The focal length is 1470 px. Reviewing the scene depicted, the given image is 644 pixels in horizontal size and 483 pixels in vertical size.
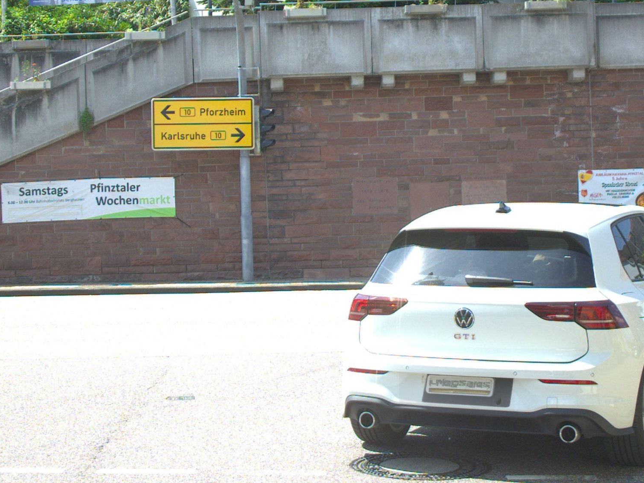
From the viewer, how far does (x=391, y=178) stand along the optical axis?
97.0 feet

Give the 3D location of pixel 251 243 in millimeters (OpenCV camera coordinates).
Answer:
(-1415, 38, 29405)

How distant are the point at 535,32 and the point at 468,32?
1.30 meters

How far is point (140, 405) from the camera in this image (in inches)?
418

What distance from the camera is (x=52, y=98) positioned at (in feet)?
96.2

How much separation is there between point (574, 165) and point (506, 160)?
1367 millimetres

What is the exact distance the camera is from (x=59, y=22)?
36.7 meters

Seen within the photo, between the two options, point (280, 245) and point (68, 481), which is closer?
point (68, 481)

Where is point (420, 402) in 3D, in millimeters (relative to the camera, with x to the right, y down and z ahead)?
(520, 844, 7763)

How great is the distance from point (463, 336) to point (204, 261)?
2175cm

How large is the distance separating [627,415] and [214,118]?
21673 millimetres

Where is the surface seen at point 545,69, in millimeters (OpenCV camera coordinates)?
(4467, -3402, 29475)

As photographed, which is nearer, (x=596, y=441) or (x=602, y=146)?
(x=596, y=441)

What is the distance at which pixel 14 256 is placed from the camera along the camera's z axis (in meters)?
29.6

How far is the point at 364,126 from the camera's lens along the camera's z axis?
29.5 metres

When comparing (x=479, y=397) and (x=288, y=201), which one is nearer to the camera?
(x=479, y=397)

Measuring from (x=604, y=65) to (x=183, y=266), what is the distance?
30.2 feet

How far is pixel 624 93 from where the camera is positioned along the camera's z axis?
97.0 feet

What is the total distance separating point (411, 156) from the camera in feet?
97.0

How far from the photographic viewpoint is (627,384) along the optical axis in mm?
7650

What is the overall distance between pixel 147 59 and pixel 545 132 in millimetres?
8102
